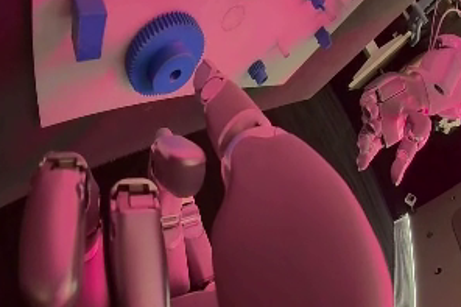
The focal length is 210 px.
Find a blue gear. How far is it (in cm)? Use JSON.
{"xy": [165, 53], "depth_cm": 12.3}
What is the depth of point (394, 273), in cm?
166.0
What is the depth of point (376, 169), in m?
2.398
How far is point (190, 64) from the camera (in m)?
0.139
